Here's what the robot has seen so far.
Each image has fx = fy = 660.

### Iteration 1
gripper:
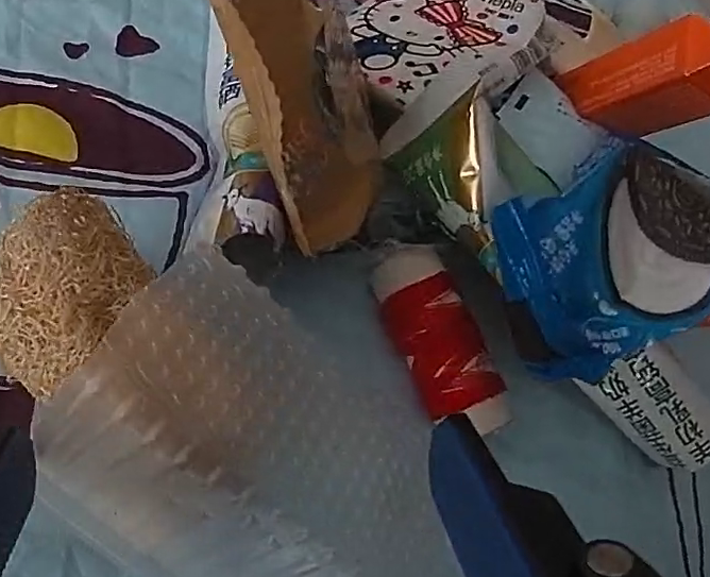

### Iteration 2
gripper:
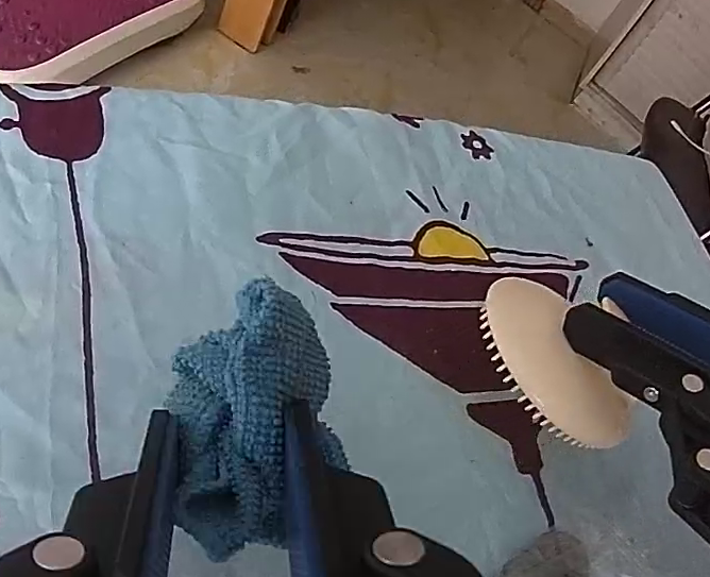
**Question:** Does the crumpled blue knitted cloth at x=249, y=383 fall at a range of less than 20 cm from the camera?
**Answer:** Yes

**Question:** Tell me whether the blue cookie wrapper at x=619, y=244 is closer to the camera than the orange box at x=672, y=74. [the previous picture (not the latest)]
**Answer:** Yes

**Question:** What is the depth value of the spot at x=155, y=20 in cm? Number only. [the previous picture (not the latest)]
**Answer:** 20.2

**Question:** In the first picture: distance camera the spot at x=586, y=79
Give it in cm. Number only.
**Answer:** 21.9

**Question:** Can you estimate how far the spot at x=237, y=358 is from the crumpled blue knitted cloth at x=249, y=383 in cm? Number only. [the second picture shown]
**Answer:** 0.6

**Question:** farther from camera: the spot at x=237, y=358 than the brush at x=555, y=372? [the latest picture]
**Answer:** No

